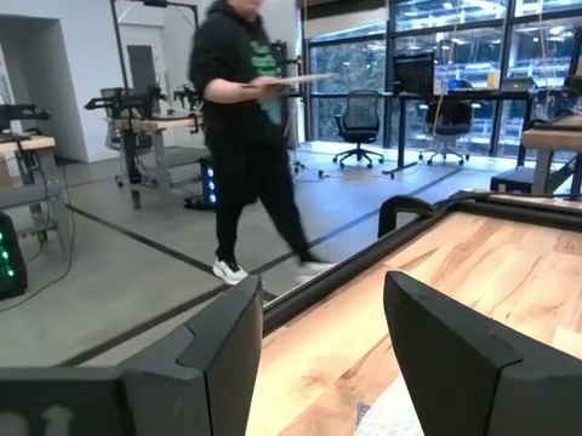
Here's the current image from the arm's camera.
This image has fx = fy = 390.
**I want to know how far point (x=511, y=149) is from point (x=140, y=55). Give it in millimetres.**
Roughly 4801 millimetres

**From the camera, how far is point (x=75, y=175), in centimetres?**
Roughly 521.2 centimetres

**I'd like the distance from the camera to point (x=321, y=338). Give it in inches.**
Roughly 16.0 inches

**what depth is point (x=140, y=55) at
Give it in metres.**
Roughly 5.115 metres

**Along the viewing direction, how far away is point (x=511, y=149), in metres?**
Roughly 4.681 metres

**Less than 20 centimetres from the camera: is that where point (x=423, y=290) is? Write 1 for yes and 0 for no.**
1

